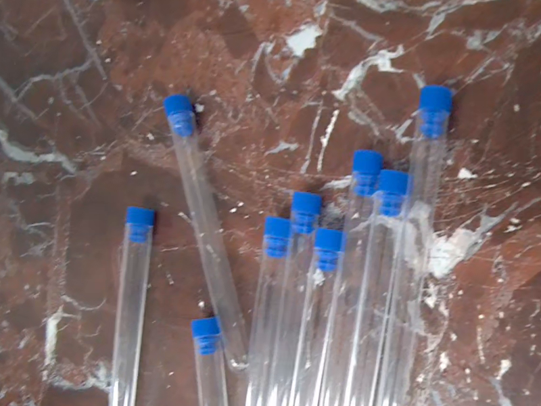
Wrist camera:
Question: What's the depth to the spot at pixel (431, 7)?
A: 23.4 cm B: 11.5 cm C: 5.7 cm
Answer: A

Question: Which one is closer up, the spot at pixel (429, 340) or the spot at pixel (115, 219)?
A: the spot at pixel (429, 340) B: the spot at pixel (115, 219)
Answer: A

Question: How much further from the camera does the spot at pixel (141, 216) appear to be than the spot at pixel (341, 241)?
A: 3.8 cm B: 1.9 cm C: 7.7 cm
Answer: C

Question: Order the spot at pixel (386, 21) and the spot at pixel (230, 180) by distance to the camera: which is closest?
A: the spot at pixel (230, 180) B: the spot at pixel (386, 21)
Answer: B

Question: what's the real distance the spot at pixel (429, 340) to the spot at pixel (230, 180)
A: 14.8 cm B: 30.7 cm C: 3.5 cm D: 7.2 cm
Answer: A

